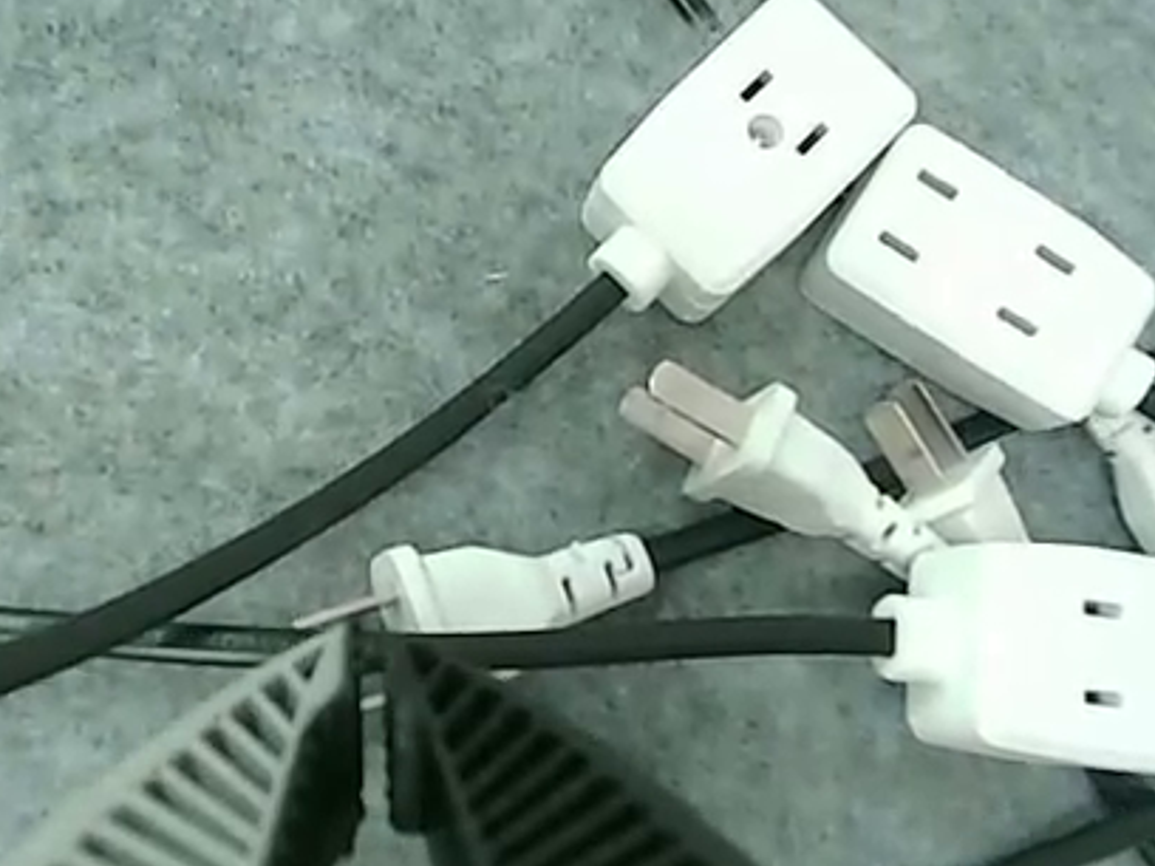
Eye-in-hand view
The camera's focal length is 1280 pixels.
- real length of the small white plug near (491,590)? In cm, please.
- About 4.1 cm.
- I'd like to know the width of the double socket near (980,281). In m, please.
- About 0.033 m.
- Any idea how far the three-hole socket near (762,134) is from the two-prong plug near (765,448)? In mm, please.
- About 54 mm.
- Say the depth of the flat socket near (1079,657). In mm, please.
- About 172 mm.
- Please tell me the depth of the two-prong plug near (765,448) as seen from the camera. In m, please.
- About 0.180 m.
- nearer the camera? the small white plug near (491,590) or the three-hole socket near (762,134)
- The small white plug.
